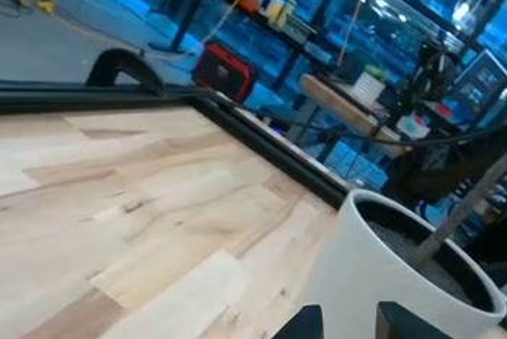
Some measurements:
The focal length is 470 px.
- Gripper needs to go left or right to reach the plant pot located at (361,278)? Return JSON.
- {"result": "right"}
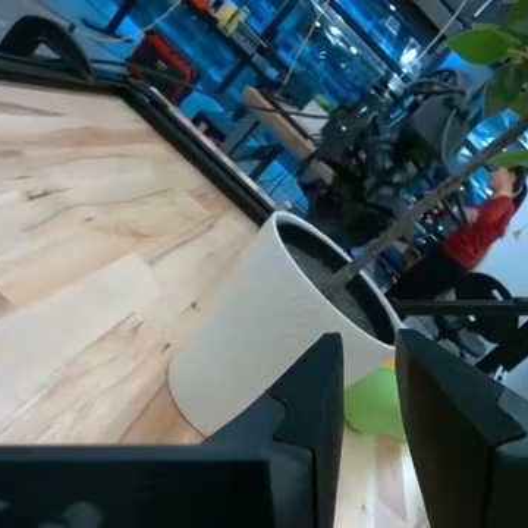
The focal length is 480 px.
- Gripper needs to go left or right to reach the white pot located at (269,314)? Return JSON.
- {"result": "left"}
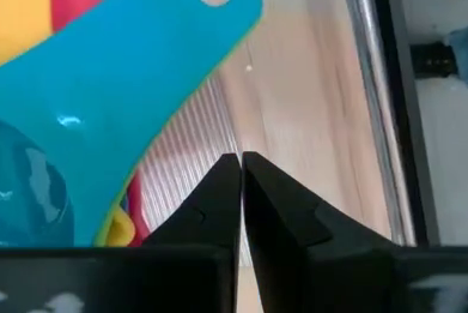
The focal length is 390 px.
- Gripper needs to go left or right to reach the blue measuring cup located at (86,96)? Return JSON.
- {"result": "left"}
